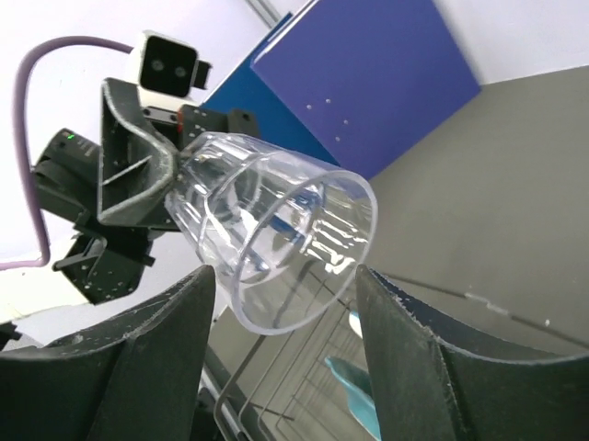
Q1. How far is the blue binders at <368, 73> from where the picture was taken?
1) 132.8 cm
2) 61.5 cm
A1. 2)

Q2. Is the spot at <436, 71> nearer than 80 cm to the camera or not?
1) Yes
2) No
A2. 1)

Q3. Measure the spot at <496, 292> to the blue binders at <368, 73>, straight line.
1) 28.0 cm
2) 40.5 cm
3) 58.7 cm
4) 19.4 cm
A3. 2)

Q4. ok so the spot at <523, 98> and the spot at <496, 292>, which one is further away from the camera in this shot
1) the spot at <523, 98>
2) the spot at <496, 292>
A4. 1)

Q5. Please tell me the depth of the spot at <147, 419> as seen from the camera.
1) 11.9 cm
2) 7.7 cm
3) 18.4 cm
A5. 2)

